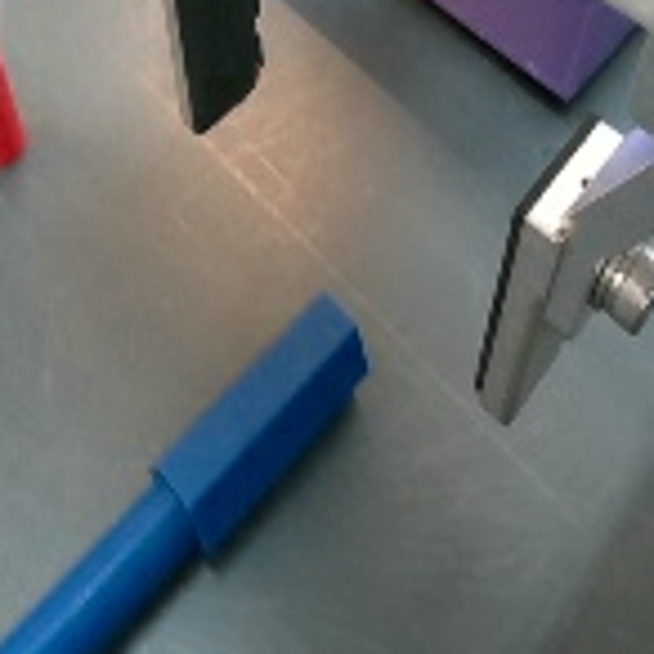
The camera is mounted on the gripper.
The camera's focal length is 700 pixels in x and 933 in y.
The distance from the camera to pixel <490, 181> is two hundred thirty millimetres.
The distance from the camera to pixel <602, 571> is one hundred sixty-two millimetres.
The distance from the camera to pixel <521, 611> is one hundred sixty-seven millimetres.
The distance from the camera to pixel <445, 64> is two hundred fifty-four millimetres.
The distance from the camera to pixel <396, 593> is one hundred sixty-eight millimetres.
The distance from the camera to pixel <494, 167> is two hundred thirty-three millimetres.
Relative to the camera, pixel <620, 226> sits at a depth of one hundred one millimetres.
